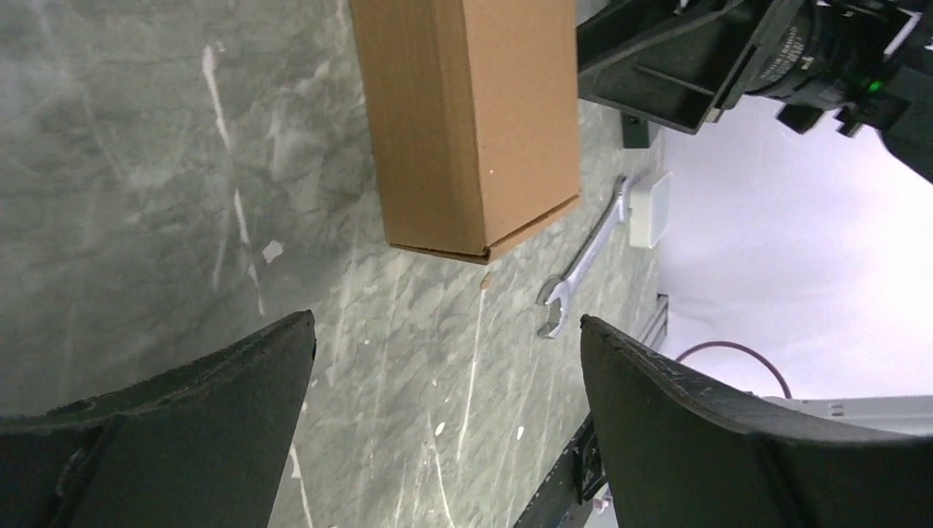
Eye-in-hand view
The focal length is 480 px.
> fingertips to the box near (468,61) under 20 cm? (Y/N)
Y
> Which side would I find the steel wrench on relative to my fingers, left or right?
Looks like right.
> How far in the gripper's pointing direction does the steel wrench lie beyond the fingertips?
It's 12.7 cm.
